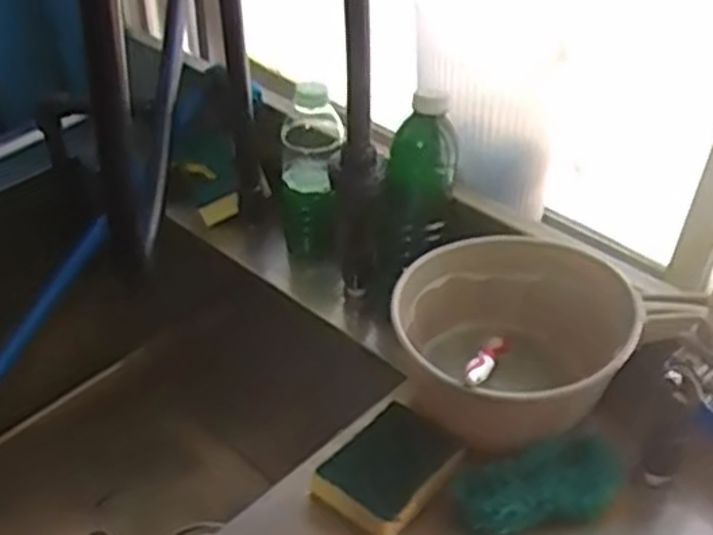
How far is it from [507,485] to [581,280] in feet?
0.61

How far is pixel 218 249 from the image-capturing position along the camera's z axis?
33.13 inches

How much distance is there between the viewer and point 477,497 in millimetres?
584

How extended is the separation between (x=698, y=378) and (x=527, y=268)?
18.4cm

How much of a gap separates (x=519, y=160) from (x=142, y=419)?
579mm

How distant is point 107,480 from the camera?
100.4cm

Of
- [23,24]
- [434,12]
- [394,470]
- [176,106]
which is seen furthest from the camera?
[23,24]

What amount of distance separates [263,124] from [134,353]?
389 millimetres

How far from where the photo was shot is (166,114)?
2.718ft

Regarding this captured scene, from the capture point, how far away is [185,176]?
0.84 metres

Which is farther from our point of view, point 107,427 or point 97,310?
point 107,427

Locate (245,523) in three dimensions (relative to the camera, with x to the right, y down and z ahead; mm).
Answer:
(-80, 184, 587)

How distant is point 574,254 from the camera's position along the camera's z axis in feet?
2.22

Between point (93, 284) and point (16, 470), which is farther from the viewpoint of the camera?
point (16, 470)

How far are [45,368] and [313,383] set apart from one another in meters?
0.32

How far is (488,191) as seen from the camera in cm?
75.5

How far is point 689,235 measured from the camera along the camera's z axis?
2.323 feet

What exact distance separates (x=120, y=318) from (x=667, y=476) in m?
0.60

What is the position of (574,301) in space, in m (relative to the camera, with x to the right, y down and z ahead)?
(0.177, 0.029, 0.695)

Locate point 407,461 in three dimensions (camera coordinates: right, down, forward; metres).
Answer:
(0.037, 0.141, 0.605)

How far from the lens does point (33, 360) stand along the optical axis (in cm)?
94.1

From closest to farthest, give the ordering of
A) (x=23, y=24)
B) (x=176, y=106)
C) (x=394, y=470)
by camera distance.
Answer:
(x=394, y=470)
(x=176, y=106)
(x=23, y=24)

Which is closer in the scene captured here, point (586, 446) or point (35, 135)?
point (586, 446)
